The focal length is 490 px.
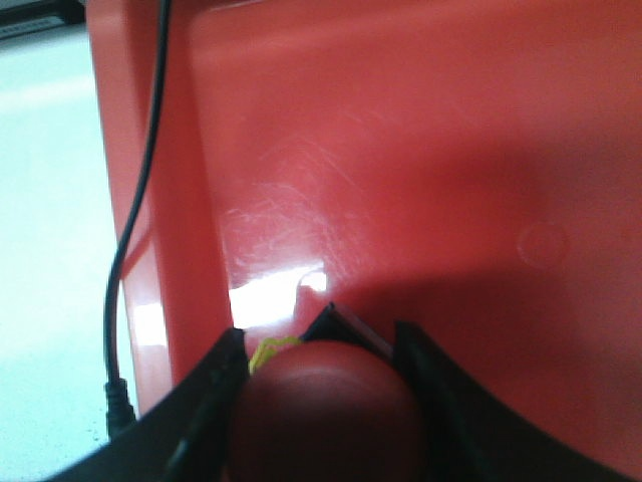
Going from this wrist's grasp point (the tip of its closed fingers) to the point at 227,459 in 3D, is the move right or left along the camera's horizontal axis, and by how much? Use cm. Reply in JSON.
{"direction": "left", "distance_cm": 1.9}

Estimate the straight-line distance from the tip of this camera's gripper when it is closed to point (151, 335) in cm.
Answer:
6.3

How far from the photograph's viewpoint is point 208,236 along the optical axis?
17.8cm

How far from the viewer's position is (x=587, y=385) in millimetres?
170

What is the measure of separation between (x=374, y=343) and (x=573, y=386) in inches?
2.81

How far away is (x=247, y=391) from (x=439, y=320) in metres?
0.101

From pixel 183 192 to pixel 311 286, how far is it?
0.184 ft

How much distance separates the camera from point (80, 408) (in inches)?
7.24

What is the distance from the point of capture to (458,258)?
6.90 inches

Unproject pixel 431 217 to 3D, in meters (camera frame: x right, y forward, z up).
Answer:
(0.041, 0.177, 0.004)

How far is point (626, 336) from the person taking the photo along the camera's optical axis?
6.68 inches

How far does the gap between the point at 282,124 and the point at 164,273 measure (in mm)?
70

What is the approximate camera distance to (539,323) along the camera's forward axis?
17.2 centimetres

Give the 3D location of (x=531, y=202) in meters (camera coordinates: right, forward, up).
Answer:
(0.075, 0.174, 0.010)

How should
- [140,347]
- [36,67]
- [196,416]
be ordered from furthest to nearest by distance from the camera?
[36,67], [140,347], [196,416]

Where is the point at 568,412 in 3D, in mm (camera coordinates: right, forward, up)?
(85, 170, -62)

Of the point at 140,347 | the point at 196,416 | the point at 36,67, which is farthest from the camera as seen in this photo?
the point at 36,67

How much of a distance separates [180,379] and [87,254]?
0.225 ft

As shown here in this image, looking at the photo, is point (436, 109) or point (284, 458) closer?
point (284, 458)

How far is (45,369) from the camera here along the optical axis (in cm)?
18.6

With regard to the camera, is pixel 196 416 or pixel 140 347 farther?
pixel 140 347

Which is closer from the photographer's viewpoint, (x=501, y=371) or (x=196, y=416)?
(x=196, y=416)

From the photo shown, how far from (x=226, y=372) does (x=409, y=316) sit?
0.098 meters

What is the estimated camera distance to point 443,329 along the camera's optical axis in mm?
175

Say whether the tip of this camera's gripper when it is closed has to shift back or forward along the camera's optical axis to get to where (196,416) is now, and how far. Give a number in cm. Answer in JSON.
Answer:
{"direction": "back", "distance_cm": 3.9}

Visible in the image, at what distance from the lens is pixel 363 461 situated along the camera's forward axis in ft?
0.274

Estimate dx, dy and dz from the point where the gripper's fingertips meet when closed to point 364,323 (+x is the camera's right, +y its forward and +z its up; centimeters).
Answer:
(1.3, 5.6, -0.1)
